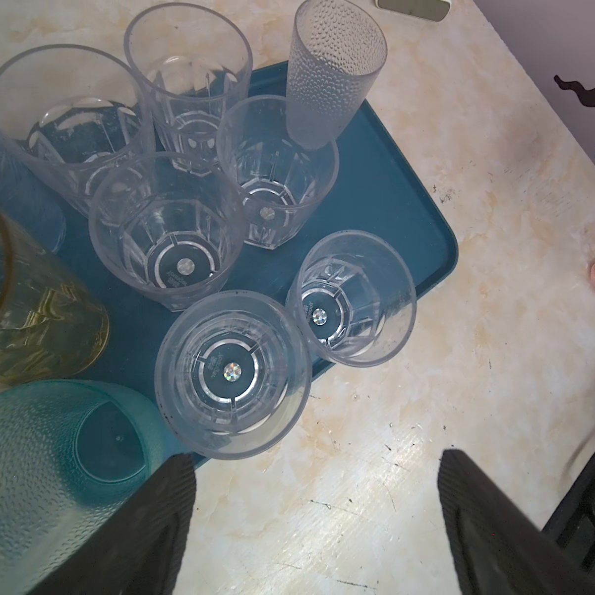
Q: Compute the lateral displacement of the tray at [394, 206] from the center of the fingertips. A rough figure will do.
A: Right 87 mm.
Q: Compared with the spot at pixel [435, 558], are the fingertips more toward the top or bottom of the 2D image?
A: Top.
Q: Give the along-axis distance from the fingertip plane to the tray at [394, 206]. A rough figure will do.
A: Approx. 289 mm.
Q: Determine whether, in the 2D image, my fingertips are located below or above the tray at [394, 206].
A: Below.
